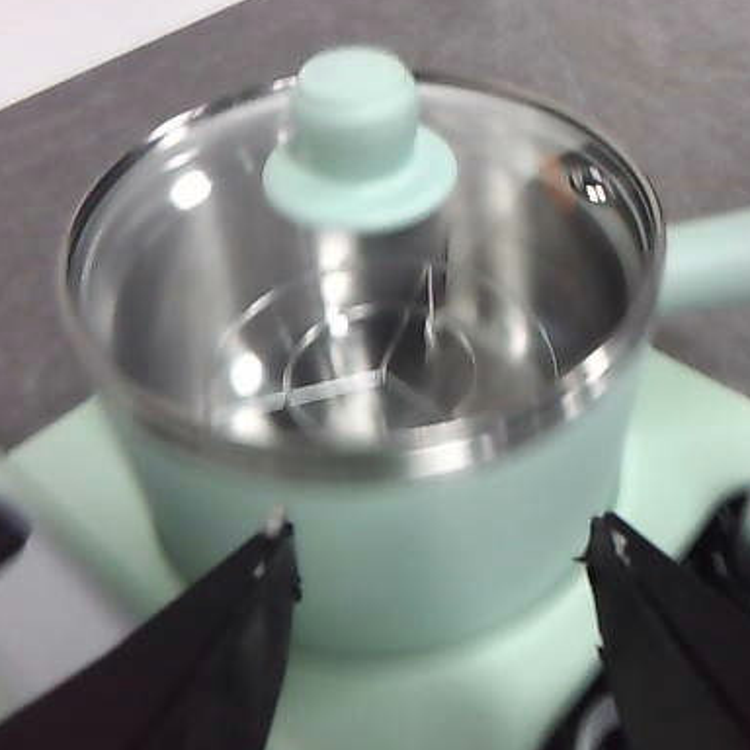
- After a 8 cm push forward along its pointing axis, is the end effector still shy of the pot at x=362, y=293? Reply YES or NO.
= YES
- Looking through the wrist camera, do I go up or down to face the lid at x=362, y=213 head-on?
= up
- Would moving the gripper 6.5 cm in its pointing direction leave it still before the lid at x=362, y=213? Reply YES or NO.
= YES
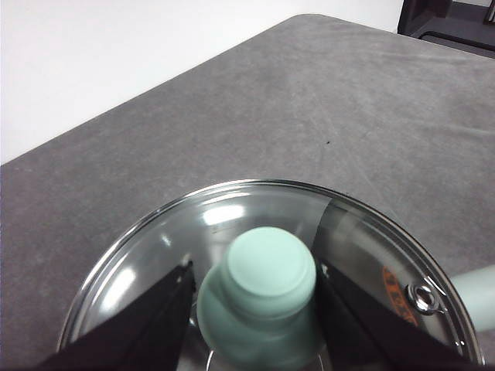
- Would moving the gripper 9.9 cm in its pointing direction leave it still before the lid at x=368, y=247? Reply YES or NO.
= NO
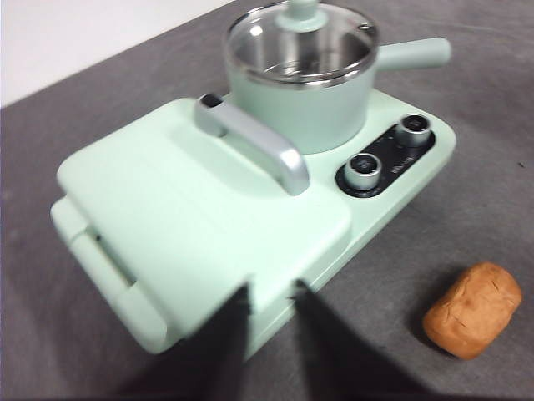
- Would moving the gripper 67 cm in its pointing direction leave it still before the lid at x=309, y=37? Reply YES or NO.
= NO
